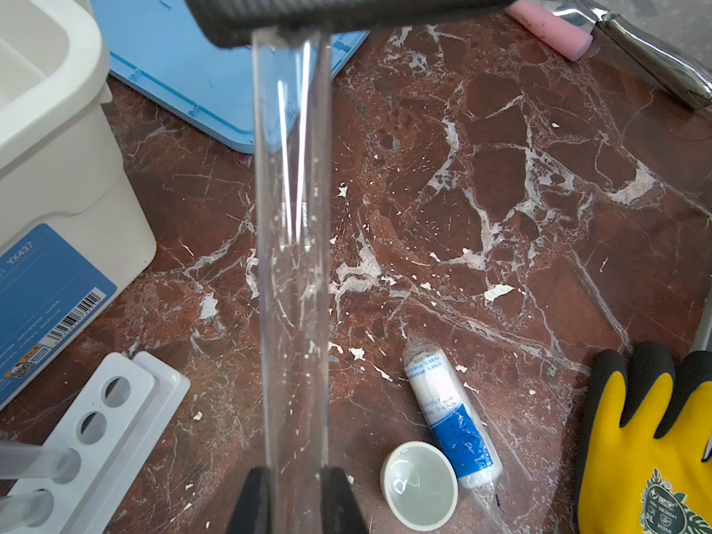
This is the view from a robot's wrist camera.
[request] Give me the depth of the surface at (146, 454).
[reply] About 22.5 cm from the camera.
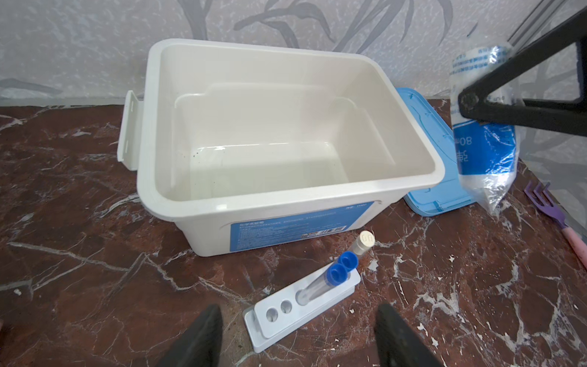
[request] Give me the depth of the surface at (146, 53).
[reply] About 44.3 cm from the camera.
